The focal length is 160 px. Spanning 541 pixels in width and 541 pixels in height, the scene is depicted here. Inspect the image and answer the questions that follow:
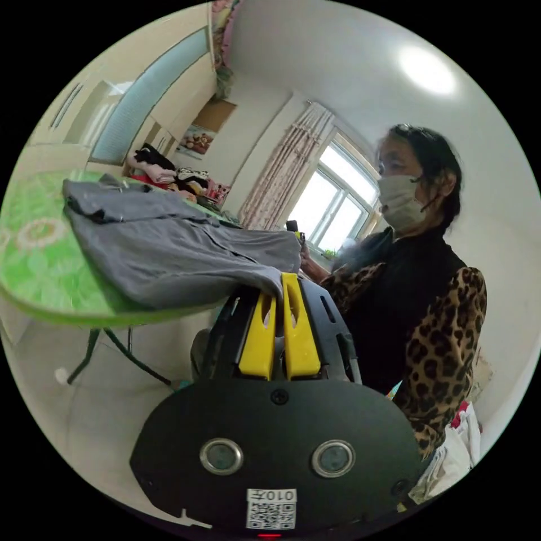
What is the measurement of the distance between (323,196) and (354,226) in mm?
960

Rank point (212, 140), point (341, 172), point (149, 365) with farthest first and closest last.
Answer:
point (341, 172), point (212, 140), point (149, 365)

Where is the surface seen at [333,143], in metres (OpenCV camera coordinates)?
(1.064, -2.279, 2.036)

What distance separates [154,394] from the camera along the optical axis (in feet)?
1.93

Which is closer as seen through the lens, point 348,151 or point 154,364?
point 154,364

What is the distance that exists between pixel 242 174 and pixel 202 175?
0.58 meters

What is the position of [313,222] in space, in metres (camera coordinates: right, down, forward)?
(0.763, -0.985, 2.770)

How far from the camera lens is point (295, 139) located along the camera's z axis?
5.304 feet

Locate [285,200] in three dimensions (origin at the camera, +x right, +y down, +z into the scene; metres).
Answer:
(0.178, -1.003, 1.986)

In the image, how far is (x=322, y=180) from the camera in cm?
244.0

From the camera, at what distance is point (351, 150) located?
2.06 meters

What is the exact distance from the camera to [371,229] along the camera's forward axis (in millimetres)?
2766

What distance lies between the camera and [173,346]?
0.95m

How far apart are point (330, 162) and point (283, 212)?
1420 mm

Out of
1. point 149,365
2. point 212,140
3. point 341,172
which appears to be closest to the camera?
point 149,365

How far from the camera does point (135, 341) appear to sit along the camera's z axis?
78.0 cm

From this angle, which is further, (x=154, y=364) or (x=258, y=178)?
(x=258, y=178)

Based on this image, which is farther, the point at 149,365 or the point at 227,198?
the point at 227,198

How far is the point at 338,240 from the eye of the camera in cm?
297.6

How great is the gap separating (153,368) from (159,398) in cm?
20.8

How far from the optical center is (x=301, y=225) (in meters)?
2.70

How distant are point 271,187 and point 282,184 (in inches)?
7.17

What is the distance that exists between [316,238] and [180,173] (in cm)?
236.8
